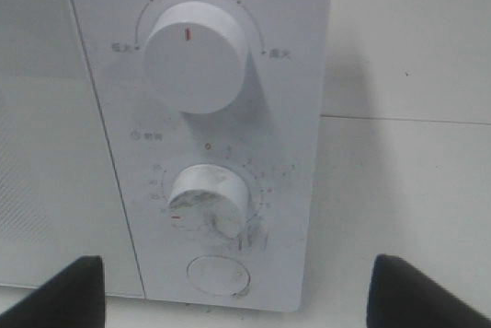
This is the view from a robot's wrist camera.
<question>How far is it from the fingertips to the microwave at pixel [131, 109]?
1. 4.1 inches
2. 1.6 inches
3. 2.6 inches</question>
<answer>1</answer>
<question>hand lined up w/ the round button at pixel [195, 51] to within 1 inch?
1. Yes
2. No</question>
<answer>2</answer>
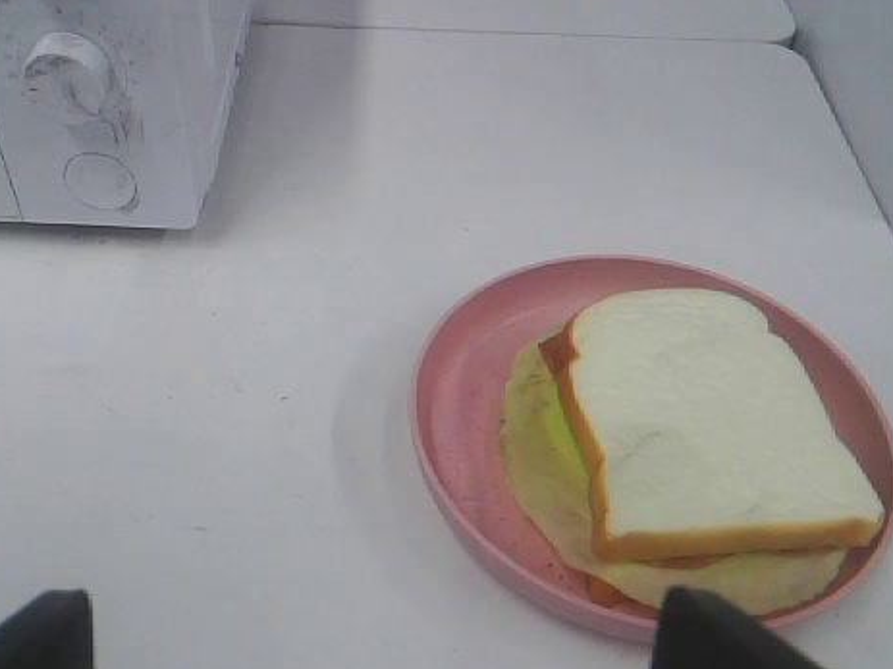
<question>How far is it from the fingertips to the sandwich?
1. 11.2 inches
2. 20.3 inches</question>
<answer>1</answer>
<question>hand lined up w/ the round pink plate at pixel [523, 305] to within 2 inches?
1. Yes
2. No</question>
<answer>2</answer>
